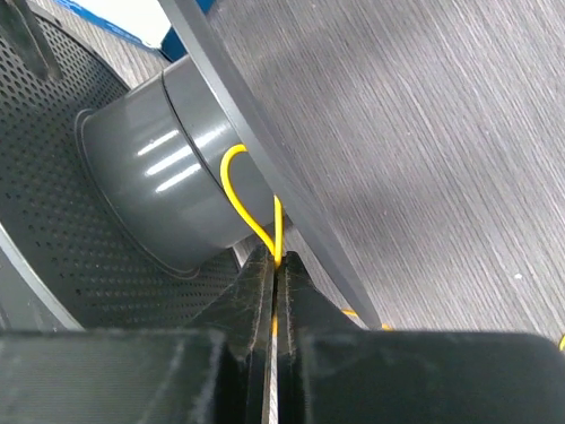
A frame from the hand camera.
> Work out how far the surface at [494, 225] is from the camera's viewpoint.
27.9 cm
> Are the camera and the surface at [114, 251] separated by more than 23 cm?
nope
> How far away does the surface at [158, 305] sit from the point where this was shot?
14.8 cm
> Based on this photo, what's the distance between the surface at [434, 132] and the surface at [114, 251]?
21.8 cm
